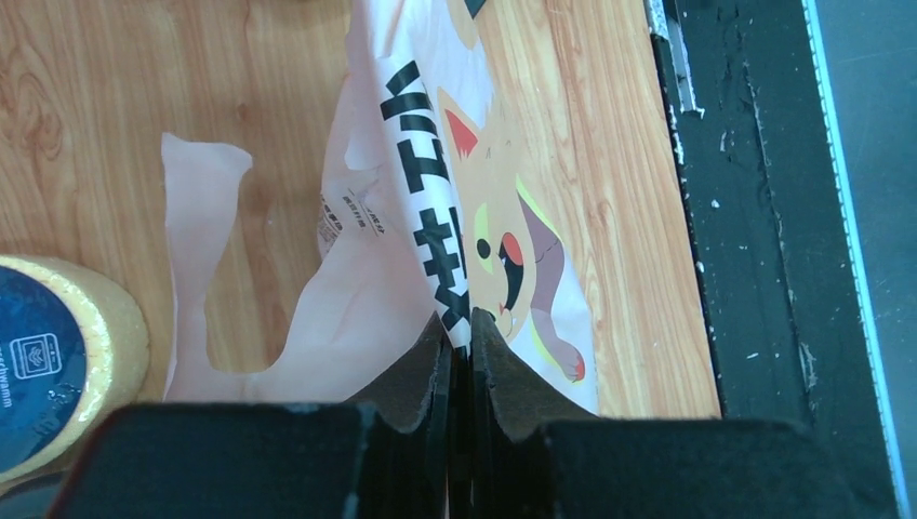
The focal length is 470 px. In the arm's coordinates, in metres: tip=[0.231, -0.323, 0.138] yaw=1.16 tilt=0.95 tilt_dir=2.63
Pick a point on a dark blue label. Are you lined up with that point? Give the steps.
Dark blue label: at (42, 348)
Going straight down, the gripper lands at: (432, 304)
Error right in the picture ≈ -0.177 m
Error up in the picture ≈ -0.019 m
Picture right, in the arm's axes = (cos(yaw), sin(yaw)) = (cos(1.16), sin(1.16)) = (0.399, 0.917)
Picture up, in the arm's axes = (-sin(yaw), cos(yaw)) = (-0.917, 0.399)
Move = error right × picture right + error up × picture up = -0.177 × (0.399, 0.917) + (-0.019) × (-0.917, 0.399) = (-0.053, -0.170) m
Target = tip + move = (0.231, -0.323) + (-0.053, -0.170) = (0.178, -0.493) m
Length of the move = √((-0.053)² + (-0.170)²) = 0.178 m
Lined up (within 0.02 m)? 0.178 ≥ 0.02, so no
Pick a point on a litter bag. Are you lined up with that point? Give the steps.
Litter bag: at (440, 243)
Going straight down, the gripper lands at: (432, 304)
Error right in the picture ≈ -0.011 m
Error up in the picture ≈ 0.020 m
Picture right, in the arm's axes = (cos(yaw), sin(yaw)) = (cos(1.16), sin(1.16)) = (0.399, 0.917)
Picture up, in the arm's axes = (-sin(yaw), cos(yaw)) = (-0.917, 0.399)
Move = error right × picture right + error up × picture up = -0.011 × (0.399, 0.917) + 0.020 × (-0.917, 0.399) = (-0.023, -0.002) m
Target = tip + move = (0.231, -0.323) + (-0.023, -0.002) = (0.208, -0.325) m
Length of the move = √((-0.023)² + (-0.002)²) = 0.023 m
Lined up (within 0.02 m)? 0.023 ≥ 0.02, so no
